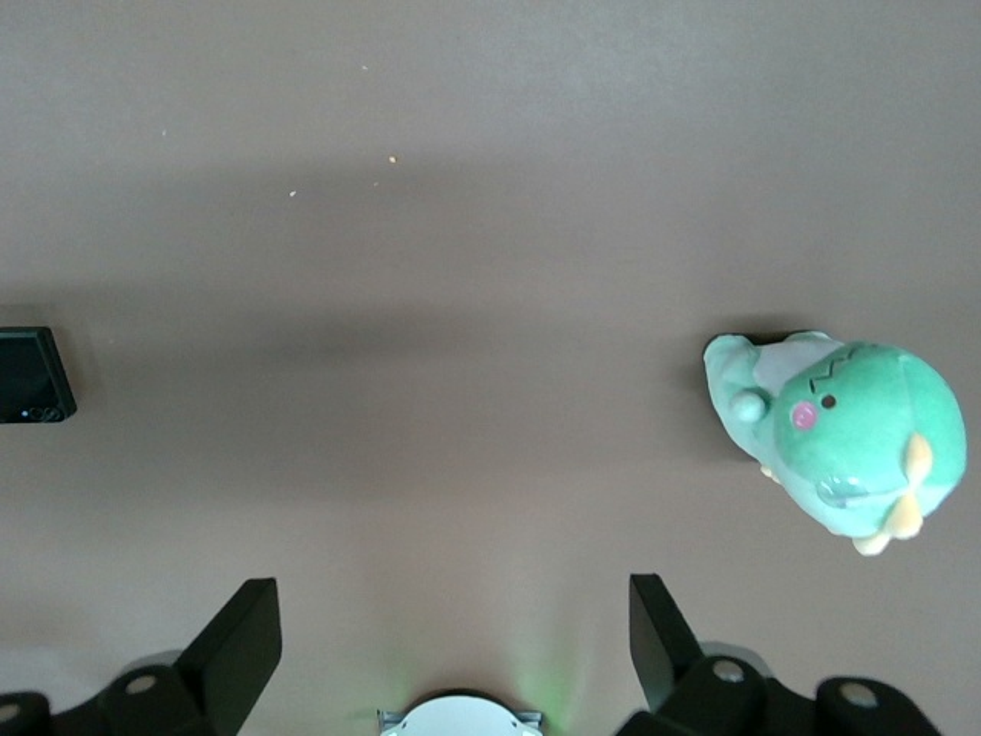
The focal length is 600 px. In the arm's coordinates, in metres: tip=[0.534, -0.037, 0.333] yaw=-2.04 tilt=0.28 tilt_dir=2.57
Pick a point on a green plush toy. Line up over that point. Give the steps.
Green plush toy: pixel (853, 425)
Going straight down, the gripper lands at: (487, 282)
Offset right in the image ≈ 0.214 m
Offset up in the image ≈ -0.044 m
Image right, in the arm's axes = (cos(yaw), sin(yaw)) = (cos(-2.04), sin(-2.04)) = (-0.452, -0.892)
Image up, in the arm's axes = (-sin(yaw), cos(yaw)) = (0.892, -0.452)
Move = offset right · image right + offset up · image up = 0.214 · (-0.452, -0.892) + (-0.044) · (0.892, -0.452) = (-0.136, -0.171) m
Goal = tip + move = (0.534, -0.037) + (-0.136, -0.171) = (0.398, -0.208) m
Length of the move = √((-0.136)² + (-0.171)²) = 0.218 m
Lined up before the move (within 0.02 m)? 0.218 ≥ 0.02, so no
